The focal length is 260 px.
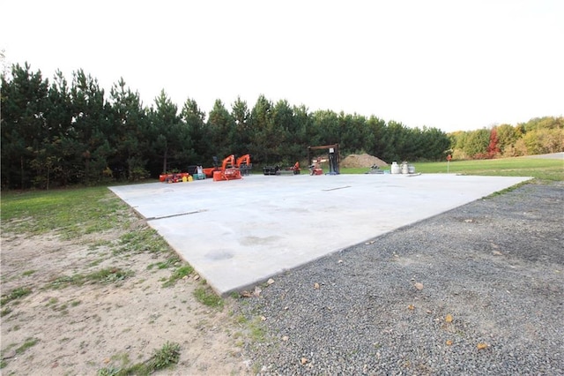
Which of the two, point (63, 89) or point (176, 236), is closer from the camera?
point (176, 236)

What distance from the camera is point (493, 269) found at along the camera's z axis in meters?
2.33

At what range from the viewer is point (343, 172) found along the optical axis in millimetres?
17234

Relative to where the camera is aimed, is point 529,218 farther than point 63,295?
Yes

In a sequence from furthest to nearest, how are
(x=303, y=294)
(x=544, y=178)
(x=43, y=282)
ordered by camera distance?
(x=544, y=178) → (x=43, y=282) → (x=303, y=294)

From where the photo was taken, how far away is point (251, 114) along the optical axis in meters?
22.1

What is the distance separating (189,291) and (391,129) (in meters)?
34.0

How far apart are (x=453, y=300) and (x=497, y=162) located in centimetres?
2639

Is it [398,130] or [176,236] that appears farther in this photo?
[398,130]

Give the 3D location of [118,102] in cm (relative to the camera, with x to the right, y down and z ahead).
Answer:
(-968, -503, 1552)

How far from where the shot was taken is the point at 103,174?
48.7ft

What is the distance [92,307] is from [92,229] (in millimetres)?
3014

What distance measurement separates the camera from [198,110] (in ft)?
64.5

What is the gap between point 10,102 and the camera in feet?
39.9

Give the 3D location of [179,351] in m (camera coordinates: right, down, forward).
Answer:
(-0.58, 0.92, 1.47)

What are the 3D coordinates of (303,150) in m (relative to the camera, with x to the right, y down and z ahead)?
(1.88, -3.26, 22.84)

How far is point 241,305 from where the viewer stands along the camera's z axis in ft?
6.24

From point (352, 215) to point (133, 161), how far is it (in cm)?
1500

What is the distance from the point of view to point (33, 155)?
42.0 feet

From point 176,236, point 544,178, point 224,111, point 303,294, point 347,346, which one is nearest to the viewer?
point 347,346

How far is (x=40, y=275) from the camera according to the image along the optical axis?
104 inches

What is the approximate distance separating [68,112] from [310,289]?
56.1ft

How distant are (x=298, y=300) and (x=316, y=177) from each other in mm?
11360
